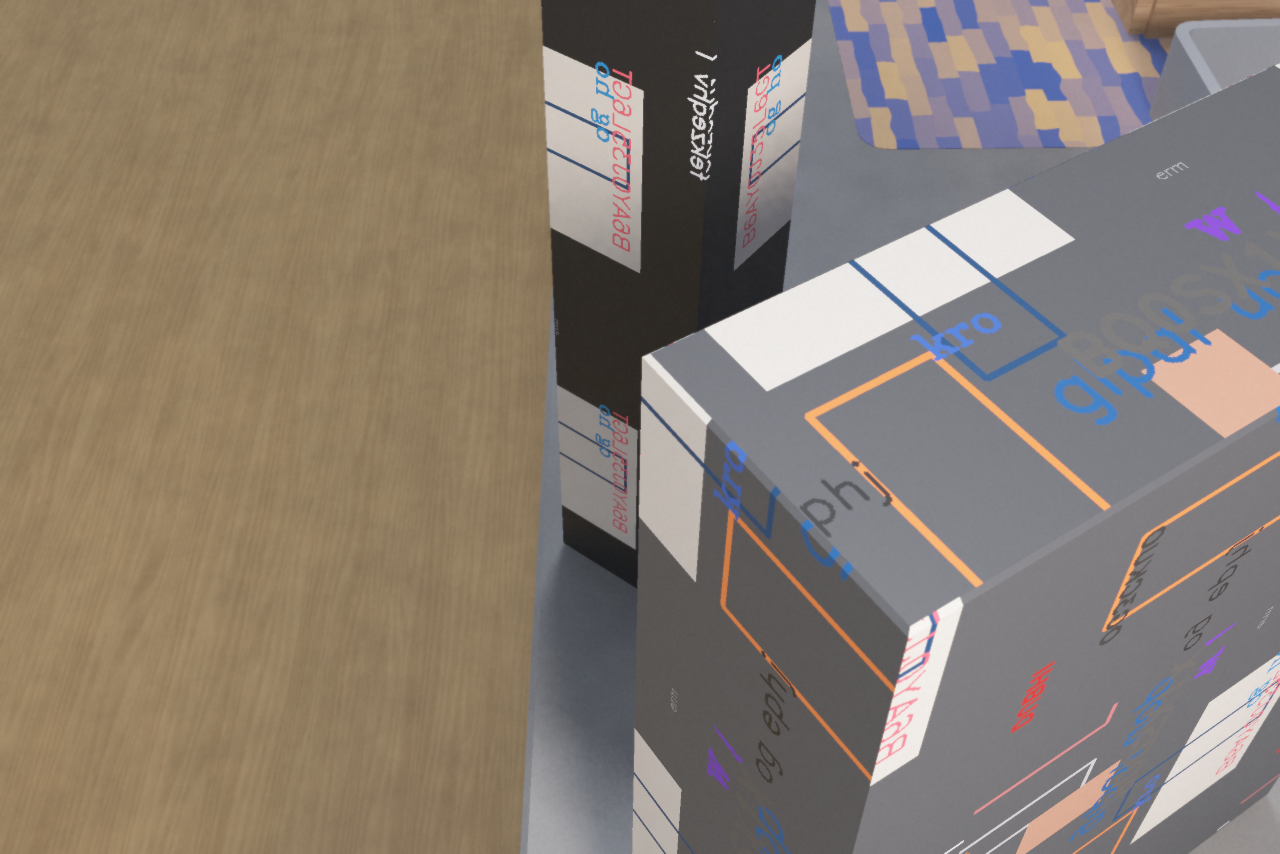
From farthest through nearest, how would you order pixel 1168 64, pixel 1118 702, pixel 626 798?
1. pixel 1168 64
2. pixel 626 798
3. pixel 1118 702

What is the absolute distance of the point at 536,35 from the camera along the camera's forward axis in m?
2.35

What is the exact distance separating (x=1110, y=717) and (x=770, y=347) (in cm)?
9.7

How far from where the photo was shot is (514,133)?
2.17m

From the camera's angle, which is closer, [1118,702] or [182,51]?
[1118,702]

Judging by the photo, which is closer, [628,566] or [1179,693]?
[1179,693]

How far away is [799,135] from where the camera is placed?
340 millimetres

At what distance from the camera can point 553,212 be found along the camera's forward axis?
0.35 meters

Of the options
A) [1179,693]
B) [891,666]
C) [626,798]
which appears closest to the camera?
[891,666]

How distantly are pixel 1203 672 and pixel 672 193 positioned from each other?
146mm

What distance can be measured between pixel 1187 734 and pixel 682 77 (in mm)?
167

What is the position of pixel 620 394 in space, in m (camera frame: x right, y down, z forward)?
(-0.005, -0.008, 0.379)

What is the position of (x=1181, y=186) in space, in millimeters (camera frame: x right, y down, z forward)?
(87, -38, 232)

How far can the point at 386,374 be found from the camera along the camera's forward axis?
1821 millimetres

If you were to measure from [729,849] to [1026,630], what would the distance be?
0.09m

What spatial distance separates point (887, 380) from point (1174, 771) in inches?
6.00

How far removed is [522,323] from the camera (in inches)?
74.31

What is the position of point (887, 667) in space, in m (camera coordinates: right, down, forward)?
(0.031, 0.030, 0.181)

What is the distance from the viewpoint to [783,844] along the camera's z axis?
0.24 meters

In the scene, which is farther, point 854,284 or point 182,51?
point 182,51

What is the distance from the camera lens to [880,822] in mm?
213

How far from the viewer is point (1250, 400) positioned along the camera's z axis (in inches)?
7.89

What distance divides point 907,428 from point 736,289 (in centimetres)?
15.9
